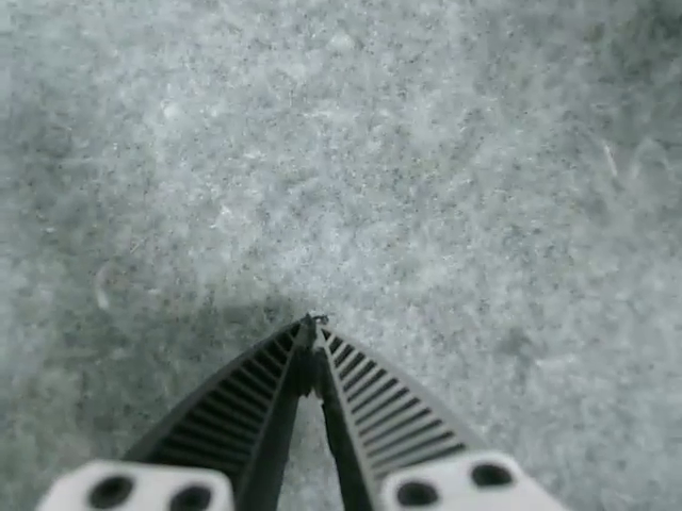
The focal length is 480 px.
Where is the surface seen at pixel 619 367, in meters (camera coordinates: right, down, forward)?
(0.074, 0.030, 0.129)

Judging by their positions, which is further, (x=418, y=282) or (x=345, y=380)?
(x=418, y=282)

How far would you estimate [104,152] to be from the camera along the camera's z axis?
0.146 meters

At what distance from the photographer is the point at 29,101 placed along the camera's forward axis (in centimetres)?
15.0

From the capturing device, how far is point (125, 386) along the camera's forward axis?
0.140m

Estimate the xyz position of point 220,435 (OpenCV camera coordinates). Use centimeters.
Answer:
(-2.2, 3.4, 8.9)

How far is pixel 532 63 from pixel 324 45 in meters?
0.060

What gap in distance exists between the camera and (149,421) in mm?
140

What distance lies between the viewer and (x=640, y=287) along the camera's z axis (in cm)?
12.9

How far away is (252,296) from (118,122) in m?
0.067

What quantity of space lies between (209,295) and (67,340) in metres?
0.045

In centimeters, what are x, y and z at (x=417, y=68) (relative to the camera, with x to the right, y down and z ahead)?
(2.2, -5.4, 13.9)

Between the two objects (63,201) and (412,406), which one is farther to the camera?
(63,201)

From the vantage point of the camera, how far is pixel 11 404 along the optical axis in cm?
14.3

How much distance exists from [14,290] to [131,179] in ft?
0.161

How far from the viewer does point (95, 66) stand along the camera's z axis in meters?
0.149

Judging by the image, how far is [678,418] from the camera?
0.126 meters

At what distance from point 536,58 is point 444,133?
3.3 centimetres

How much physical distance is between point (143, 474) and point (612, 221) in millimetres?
126

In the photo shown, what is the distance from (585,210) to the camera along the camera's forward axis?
0.431 ft

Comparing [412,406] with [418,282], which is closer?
[412,406]
